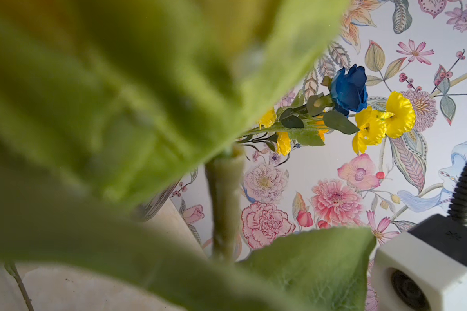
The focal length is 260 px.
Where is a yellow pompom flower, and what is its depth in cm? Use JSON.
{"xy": [400, 122], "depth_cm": 44.9}
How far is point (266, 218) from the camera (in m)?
0.729
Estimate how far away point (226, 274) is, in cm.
8.1
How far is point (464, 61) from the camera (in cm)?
63.3
